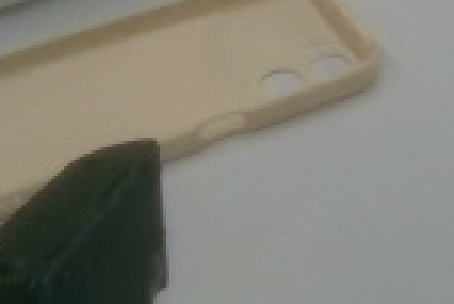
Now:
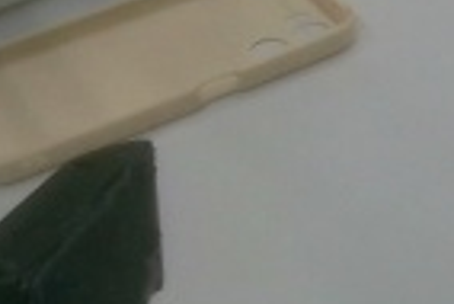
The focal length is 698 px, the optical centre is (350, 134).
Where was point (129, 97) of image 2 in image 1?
[122, 129]
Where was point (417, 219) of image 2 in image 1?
out of view
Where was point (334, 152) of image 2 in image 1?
[347, 213]
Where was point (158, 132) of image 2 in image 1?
hidden
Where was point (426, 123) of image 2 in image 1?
out of view
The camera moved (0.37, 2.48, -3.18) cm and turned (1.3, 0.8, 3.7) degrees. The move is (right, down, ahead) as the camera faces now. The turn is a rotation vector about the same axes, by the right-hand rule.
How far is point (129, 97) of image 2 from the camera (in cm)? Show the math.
Same point in image 1: (122, 129)
Lens distortion: small
With the camera's turn undone = (122, 129) rotated by (-1.3, -0.8, -3.7) degrees = (112, 160)
Shift in y = 160 - 97 = 63 px
Pixels from centre = 160 - 134 = 26 px
Depth = (focal length * move down - pixels from centre * move ahead) / shift = (698 * 2.48 - 26 * (-3.18)) / 63 = (1731.04 - (-82.68)) / 63 = 1813.72 / 63 = 28.8 cm
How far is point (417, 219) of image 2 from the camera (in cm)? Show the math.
Same point in image 1: out of view, so can't triangulate
Depth ≈ 23.5 cm
